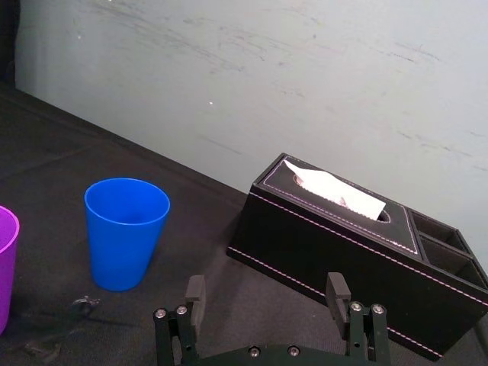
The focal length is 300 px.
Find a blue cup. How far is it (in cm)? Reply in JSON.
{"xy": [127, 209], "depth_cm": 27.2}
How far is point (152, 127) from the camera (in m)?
0.792
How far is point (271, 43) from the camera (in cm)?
62.2
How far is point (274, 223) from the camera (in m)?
0.301
